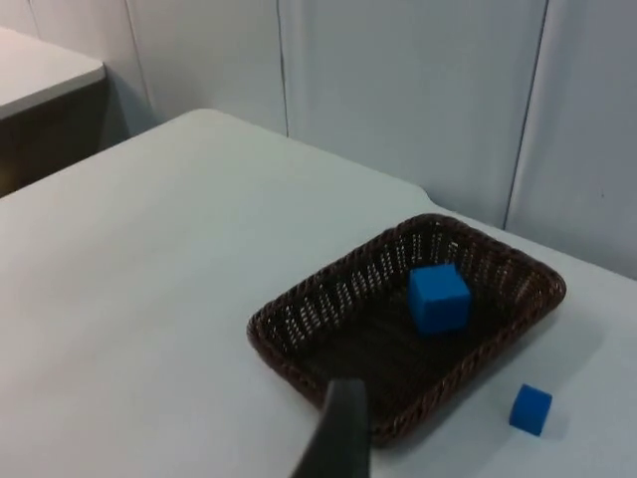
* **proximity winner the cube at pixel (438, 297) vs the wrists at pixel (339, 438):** the wrists
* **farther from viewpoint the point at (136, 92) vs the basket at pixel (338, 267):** the point at (136, 92)
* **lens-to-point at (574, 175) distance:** 731 mm
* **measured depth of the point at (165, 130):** 1055 mm
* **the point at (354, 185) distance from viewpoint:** 906 mm
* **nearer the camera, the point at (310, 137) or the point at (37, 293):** the point at (37, 293)
